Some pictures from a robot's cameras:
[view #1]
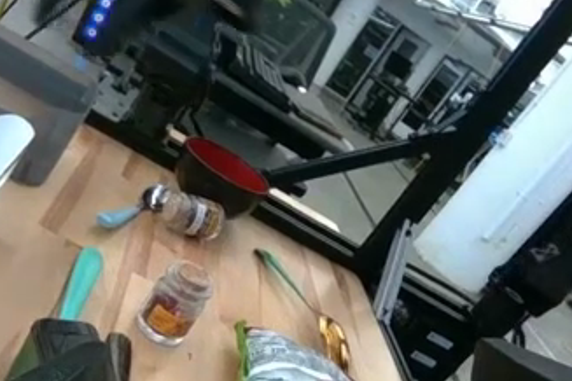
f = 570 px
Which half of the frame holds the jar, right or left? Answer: left
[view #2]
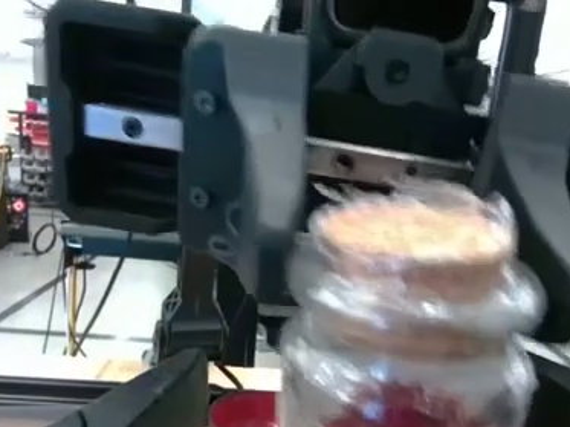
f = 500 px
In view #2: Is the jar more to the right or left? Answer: right
